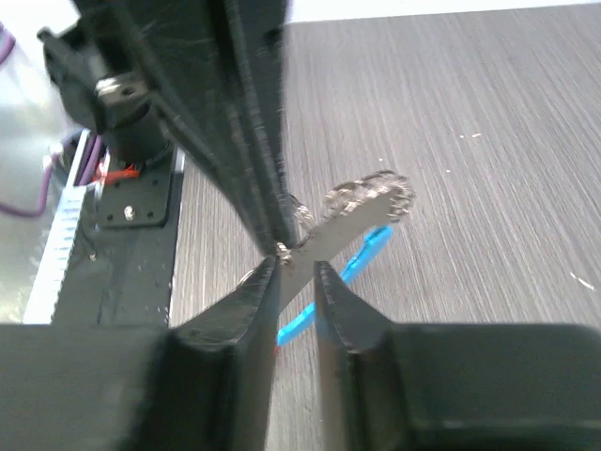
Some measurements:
Which is at a greater distance from the camera, the spot at <261, 244> or the spot at <419, 234>?
The spot at <419, 234>
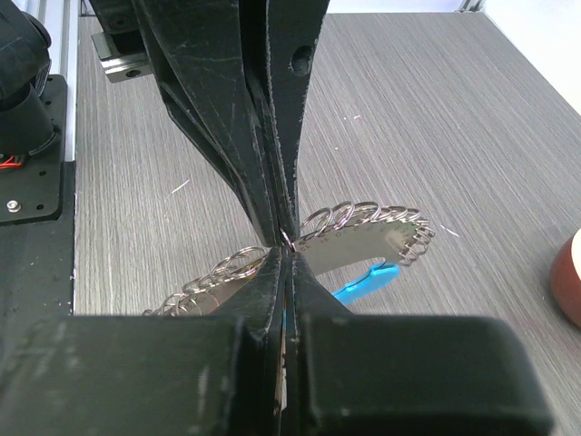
Which is at a greater distance from the camera, the spot at <218, 299> or the spot at <533, 145>?
The spot at <533, 145>
